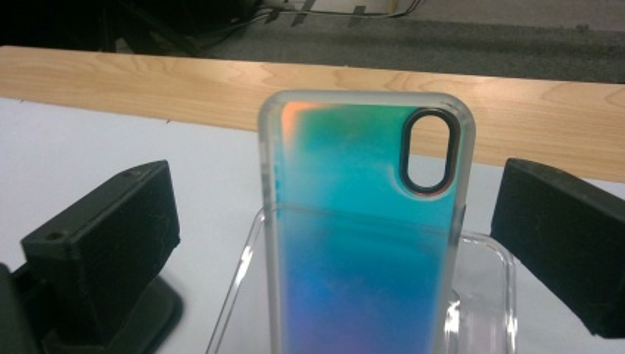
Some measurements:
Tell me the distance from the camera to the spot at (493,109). 25.6 cm.
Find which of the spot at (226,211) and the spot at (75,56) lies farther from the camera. The spot at (75,56).
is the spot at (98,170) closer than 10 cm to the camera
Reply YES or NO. NO.
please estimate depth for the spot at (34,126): 32.5 cm.
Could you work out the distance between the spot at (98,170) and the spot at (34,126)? 11.8 cm.
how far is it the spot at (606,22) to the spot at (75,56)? 161.4 cm.
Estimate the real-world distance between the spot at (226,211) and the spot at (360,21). 143.8 cm.
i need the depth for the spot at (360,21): 144.0 cm.
